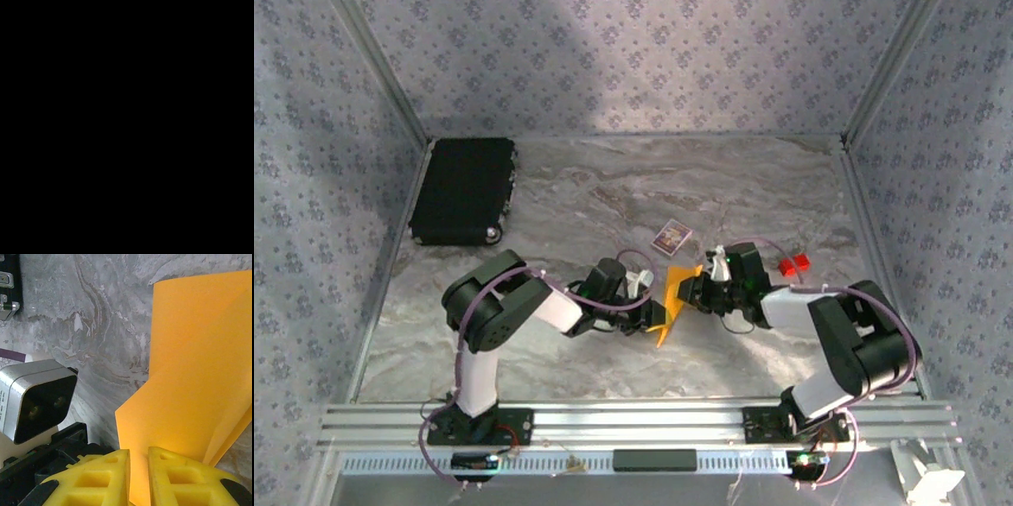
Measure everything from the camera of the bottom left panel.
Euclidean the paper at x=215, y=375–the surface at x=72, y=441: 13 cm
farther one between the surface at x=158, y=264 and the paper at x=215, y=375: the surface at x=158, y=264
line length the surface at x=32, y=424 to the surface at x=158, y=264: 11 cm
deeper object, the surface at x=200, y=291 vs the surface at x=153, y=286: the surface at x=153, y=286
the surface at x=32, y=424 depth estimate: 12 cm
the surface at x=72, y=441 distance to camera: 16 cm
